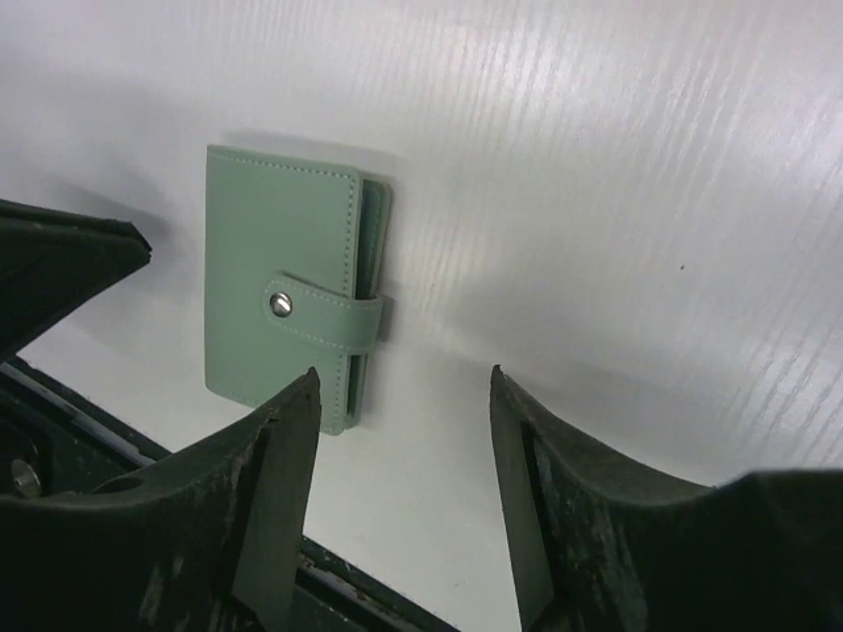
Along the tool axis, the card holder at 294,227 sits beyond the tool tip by 2.6 inches.
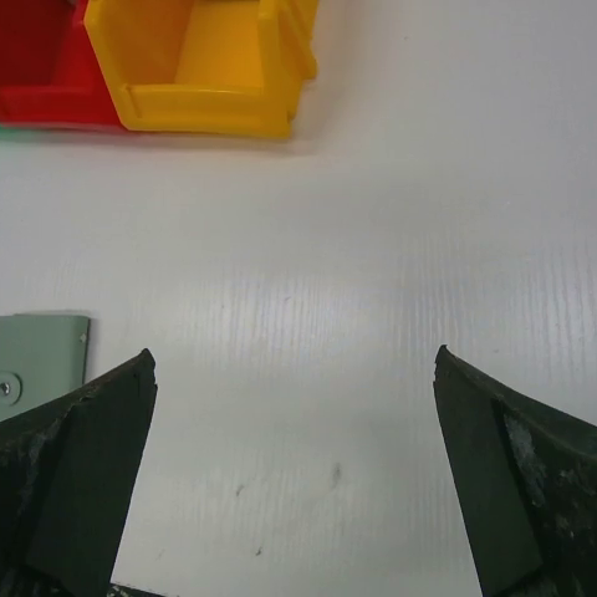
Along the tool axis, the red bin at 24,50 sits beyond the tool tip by 11.9 inches.
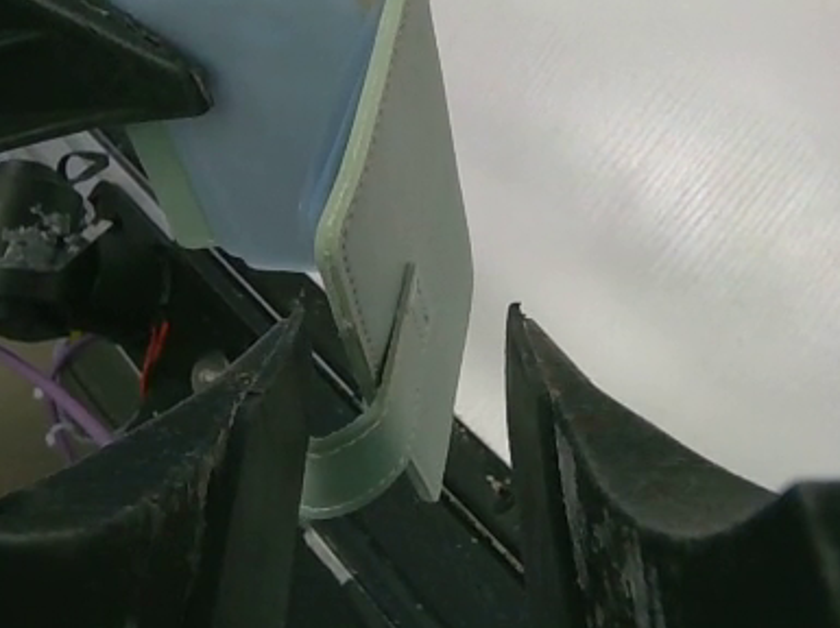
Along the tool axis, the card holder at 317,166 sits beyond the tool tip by 2.4 inches.
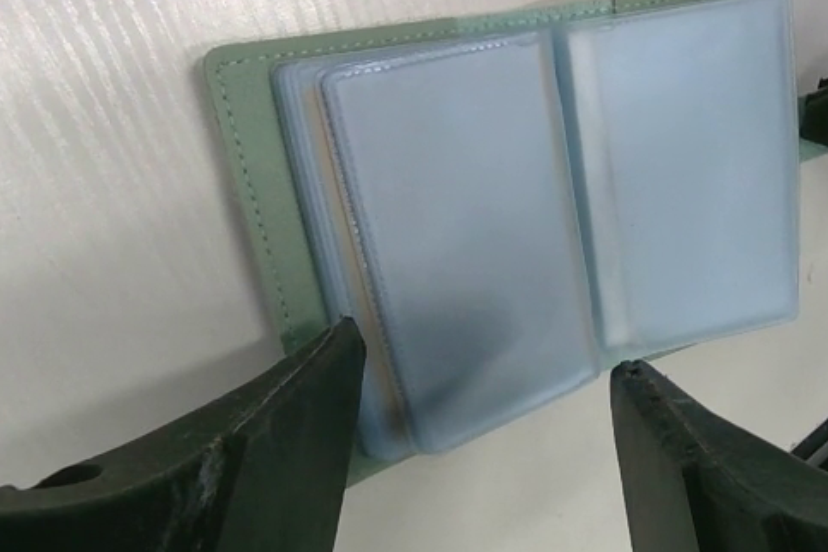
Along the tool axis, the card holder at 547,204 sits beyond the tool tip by 1.8 inches.
